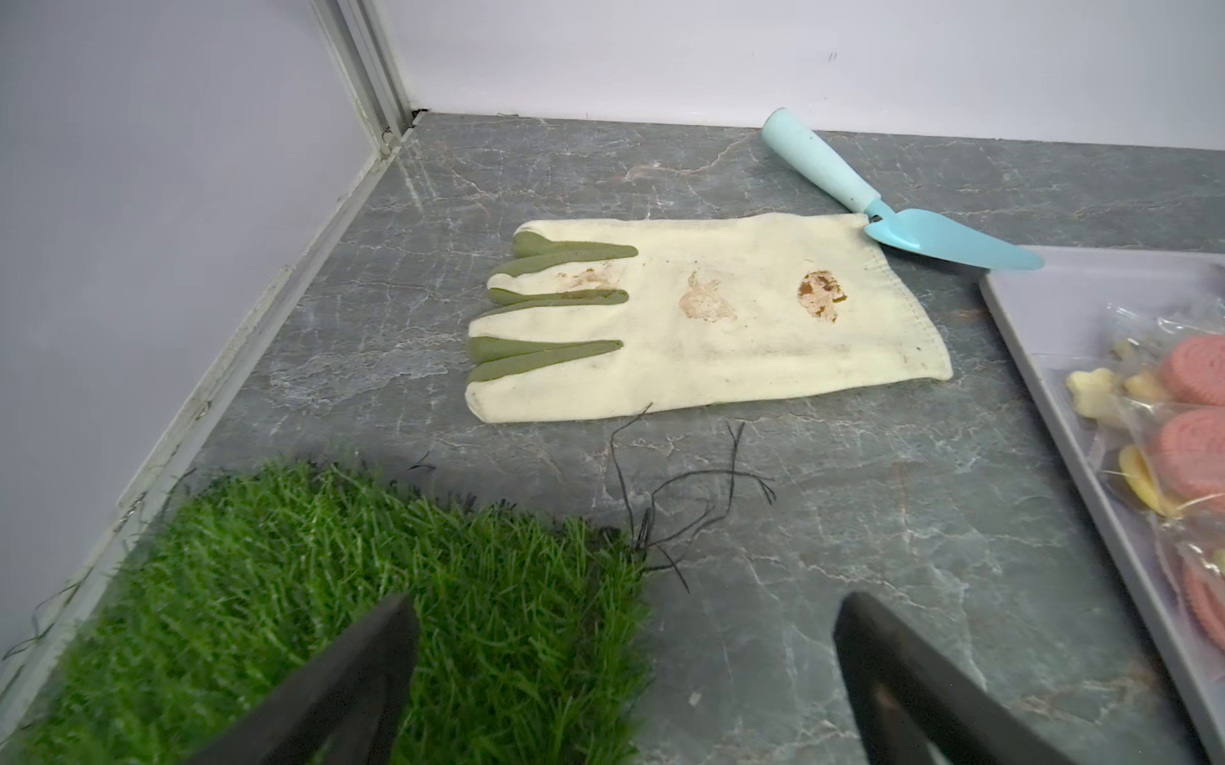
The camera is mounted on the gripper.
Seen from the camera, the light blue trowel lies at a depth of 28.7 cm.
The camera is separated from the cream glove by 24.9 cm.
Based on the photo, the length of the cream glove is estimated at 25.7 cm.
